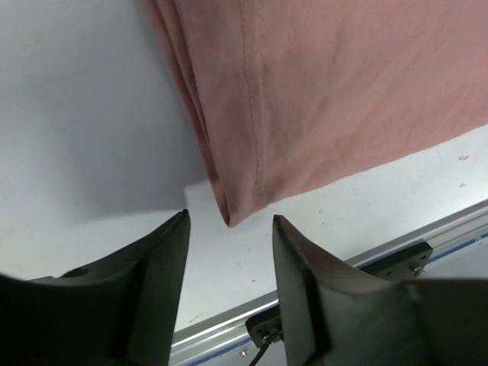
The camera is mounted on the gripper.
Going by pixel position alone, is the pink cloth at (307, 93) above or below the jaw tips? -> above
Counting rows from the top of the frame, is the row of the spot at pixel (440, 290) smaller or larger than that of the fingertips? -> larger
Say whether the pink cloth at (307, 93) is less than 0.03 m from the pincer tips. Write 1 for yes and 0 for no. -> 0
